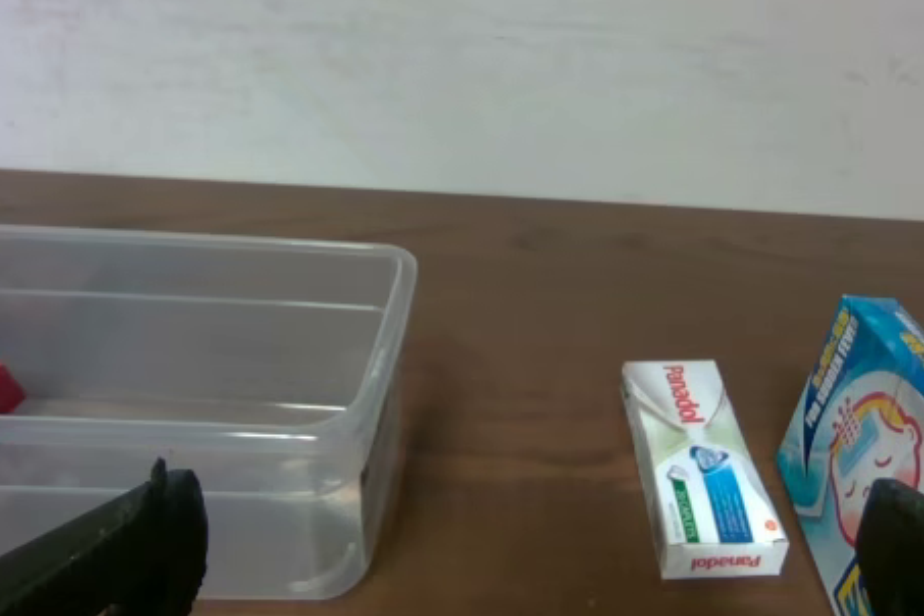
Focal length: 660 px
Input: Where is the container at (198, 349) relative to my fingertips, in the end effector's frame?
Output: left: 17.2 cm, down: 9.9 cm, forward: 22.1 cm
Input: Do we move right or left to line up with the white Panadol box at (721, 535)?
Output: right
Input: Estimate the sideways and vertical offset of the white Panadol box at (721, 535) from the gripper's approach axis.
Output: right: 7.7 cm, down: 13.4 cm
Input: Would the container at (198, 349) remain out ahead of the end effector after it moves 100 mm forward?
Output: yep
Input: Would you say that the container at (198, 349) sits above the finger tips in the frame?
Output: yep
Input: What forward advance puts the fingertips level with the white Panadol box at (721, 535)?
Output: 13.3 cm
